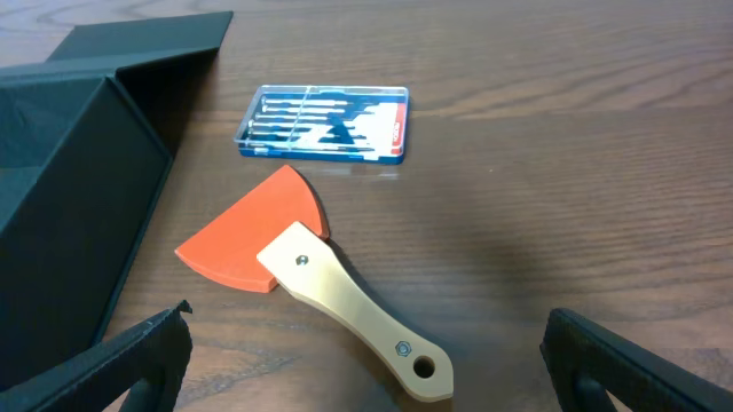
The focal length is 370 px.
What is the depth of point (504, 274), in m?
0.219
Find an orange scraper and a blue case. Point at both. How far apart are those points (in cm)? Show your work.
Orange scraper: at (260, 245), depth ≈ 23.4 cm
Blue case: at (337, 124), depth ≈ 29.3 cm
Offset across the image ≈ 10.0 cm
Depth offset = 29.3 - 23.4 = 5.9 cm
Total distance = √(offset across the image² + depth offset²) = √(10.0² + 5.9²) = 11.6 cm
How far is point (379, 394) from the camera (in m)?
0.187
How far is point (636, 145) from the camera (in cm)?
26.8
